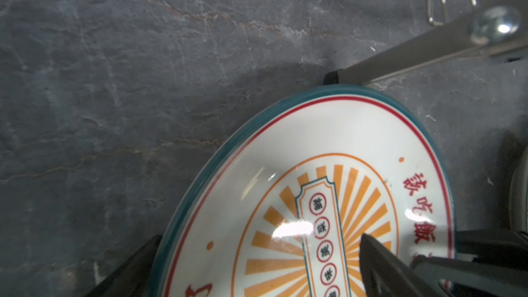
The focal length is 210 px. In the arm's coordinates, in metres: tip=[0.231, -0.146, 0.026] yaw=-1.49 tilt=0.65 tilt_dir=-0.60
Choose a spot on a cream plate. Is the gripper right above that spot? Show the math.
Cream plate: pixel (328, 170)
Going straight down, the gripper lands at: (254, 236)
Gap right in the image ≈ 0.047 m
Gap up in the image ≈ 0.027 m
Image right, in the arm's axes = (cos(yaw), sin(yaw)) = (cos(-1.49), sin(-1.49)) = (0.081, -0.997)
Image up, in the arm's axes = (-sin(yaw), cos(yaw)) = (0.997, 0.081)
Move = gap right * image right + gap up * image up = 0.047 * (0.081, -0.997) + 0.027 * (0.997, 0.081) = (0.031, -0.045) m
New position = tip + move = (0.231, -0.146) + (0.031, -0.045) = (0.262, -0.191) m
Distance to move = sqrt(0.031^2 + (-0.045)^2) = 0.055 m
Lined up (within 0.02 m)? 0.055 >= 0.02, so no
